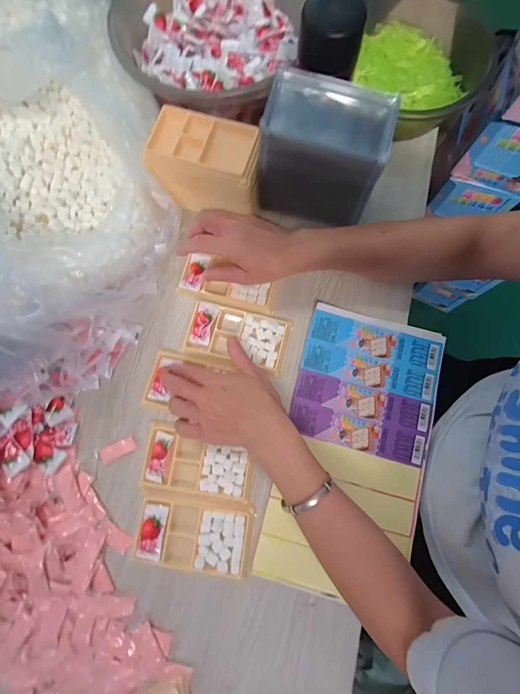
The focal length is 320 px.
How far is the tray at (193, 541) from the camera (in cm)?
36.9
